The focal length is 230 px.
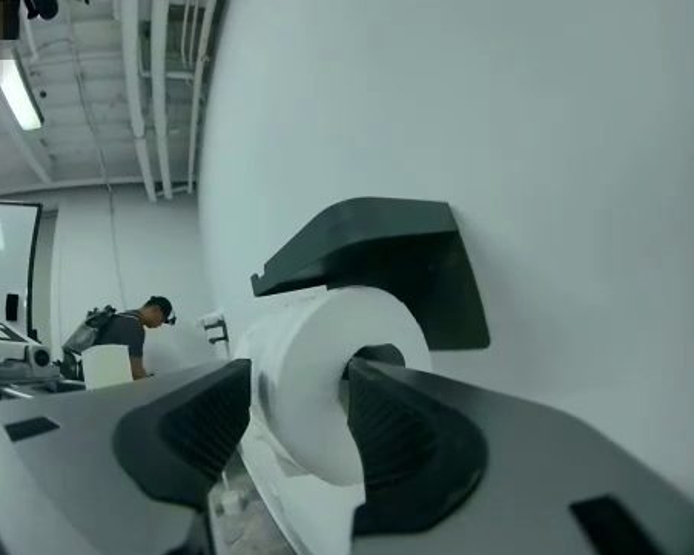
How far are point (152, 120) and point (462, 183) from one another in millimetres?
2108

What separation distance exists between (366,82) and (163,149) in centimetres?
203.1

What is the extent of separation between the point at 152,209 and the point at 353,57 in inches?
103.51

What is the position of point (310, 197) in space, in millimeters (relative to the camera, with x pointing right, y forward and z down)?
(-45, 286, -105)

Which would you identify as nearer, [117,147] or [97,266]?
[117,147]

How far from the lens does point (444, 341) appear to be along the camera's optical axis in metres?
0.166

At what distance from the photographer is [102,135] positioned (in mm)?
1027

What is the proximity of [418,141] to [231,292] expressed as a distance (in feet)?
2.828

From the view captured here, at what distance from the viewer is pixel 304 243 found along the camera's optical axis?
126mm

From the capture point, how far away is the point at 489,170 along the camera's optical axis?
0.127 metres

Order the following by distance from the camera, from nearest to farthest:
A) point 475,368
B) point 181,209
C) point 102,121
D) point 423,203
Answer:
1. point 423,203
2. point 475,368
3. point 102,121
4. point 181,209

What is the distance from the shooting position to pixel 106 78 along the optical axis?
0.681 meters

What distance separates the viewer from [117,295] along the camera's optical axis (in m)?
1.472

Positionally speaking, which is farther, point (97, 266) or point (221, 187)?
point (97, 266)

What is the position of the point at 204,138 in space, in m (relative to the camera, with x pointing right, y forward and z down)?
(-0.926, 1.185, -0.933)

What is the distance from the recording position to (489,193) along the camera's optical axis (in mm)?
131

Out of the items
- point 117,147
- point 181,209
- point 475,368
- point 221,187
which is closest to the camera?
point 475,368

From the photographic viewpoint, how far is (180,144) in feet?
4.791

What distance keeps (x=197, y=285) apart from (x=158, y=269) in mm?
421

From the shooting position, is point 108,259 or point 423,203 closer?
point 423,203

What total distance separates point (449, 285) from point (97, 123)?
2472mm

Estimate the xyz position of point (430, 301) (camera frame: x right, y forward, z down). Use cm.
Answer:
(6.1, 17.1, 1.8)

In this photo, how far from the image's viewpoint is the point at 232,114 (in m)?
0.572
